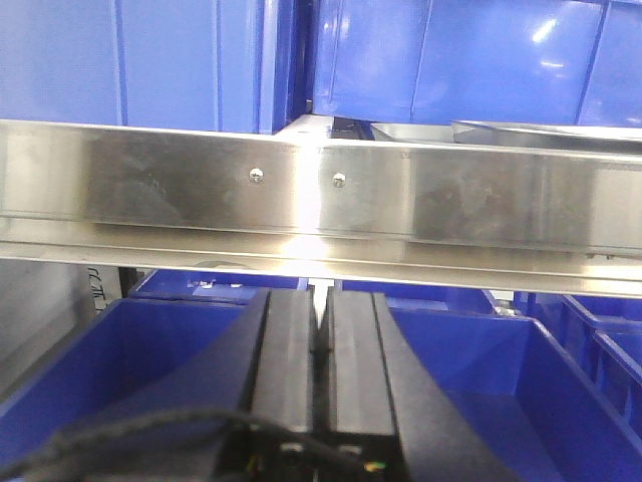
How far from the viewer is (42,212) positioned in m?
0.34

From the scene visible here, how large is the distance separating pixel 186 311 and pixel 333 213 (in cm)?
59.6

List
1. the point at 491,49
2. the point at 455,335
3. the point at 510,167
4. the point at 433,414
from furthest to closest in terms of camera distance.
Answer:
the point at 455,335
the point at 491,49
the point at 510,167
the point at 433,414

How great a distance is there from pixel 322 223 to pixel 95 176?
0.15 m

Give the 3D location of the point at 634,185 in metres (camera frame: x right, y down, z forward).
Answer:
(0.208, -0.021, 0.321)

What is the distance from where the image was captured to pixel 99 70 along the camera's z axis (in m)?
0.37

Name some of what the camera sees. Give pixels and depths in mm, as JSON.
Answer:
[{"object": "rail", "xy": [321, 196], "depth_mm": 328}]

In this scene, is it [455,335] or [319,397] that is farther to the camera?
[455,335]

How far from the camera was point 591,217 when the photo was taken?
325 millimetres

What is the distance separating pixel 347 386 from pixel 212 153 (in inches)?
10.07

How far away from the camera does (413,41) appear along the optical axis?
0.54 meters

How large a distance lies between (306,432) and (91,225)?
0.993ft

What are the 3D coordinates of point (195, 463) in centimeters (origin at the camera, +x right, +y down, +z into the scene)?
(-1.4, 3.0, 6.1)

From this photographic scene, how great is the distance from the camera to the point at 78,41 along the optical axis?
36.1 centimetres

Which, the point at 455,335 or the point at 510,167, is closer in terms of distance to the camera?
the point at 510,167

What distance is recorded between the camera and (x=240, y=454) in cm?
6.9

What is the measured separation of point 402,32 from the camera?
0.54 m

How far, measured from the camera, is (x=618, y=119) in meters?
0.57
